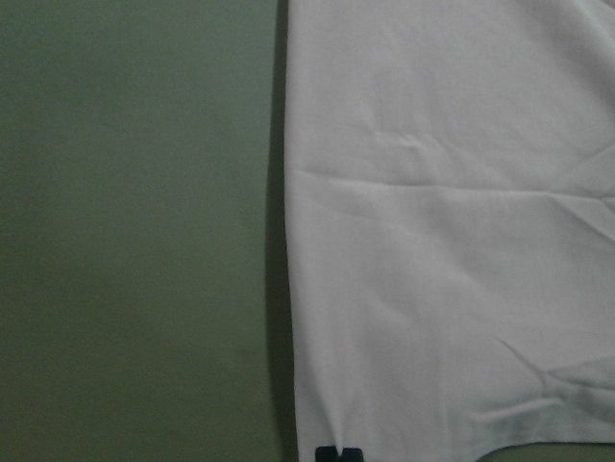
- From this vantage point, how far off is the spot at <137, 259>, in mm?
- 164 mm
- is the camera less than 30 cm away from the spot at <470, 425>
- Yes
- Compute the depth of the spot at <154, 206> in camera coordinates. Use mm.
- 167 mm
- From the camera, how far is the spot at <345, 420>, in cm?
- 17.0 cm
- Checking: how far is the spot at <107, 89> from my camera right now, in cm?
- 16.8 cm
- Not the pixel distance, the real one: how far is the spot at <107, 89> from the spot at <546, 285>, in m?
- 0.199 m
